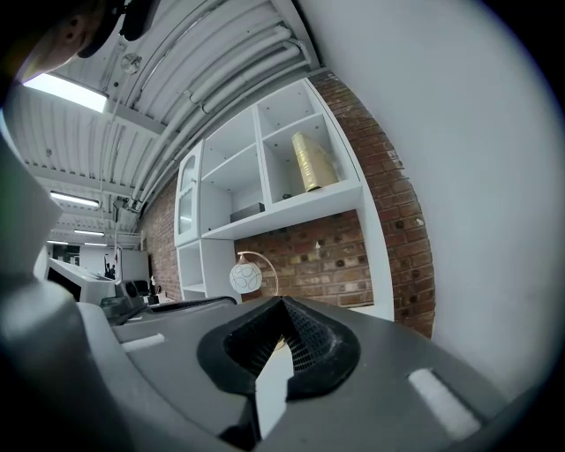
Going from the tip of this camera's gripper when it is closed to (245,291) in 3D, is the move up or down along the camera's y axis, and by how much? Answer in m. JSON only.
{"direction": "down", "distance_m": 0.195}

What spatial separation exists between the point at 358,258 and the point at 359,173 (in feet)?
1.306

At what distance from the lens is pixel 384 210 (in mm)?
529

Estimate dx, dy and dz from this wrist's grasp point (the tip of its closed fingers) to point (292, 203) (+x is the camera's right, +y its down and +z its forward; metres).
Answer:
(0.038, -0.127, 0.295)

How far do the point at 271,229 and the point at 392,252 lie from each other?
23.05 inches

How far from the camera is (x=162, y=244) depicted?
1.564m

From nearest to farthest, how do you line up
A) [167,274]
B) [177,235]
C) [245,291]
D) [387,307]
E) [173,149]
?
[387,307] < [245,291] < [177,235] < [173,149] < [167,274]

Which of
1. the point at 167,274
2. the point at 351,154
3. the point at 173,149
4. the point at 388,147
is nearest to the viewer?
the point at 351,154

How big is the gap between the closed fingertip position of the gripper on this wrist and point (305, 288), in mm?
620

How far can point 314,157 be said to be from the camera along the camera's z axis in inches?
15.59

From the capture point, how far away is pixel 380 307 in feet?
1.137

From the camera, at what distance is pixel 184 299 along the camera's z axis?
0.629 metres

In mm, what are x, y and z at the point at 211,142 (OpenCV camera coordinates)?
(-469, -564, 734)

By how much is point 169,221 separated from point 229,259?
1.496 m

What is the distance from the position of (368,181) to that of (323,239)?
368 mm

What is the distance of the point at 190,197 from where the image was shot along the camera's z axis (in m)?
0.671

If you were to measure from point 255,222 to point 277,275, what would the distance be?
0.384 m

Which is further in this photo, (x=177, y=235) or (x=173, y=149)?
(x=173, y=149)

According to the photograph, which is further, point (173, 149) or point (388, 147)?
point (173, 149)

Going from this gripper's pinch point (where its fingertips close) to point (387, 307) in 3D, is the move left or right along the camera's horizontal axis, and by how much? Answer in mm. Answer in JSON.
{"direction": "right", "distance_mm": 289}

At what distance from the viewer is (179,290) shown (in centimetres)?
123.7

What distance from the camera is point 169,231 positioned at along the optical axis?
1.458 meters

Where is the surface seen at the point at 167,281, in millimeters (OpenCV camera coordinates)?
(-1583, 734, 1426)

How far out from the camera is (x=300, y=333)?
78 millimetres

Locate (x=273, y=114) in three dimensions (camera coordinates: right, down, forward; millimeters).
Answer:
(-53, -647, 625)

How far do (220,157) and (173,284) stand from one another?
1.602 meters
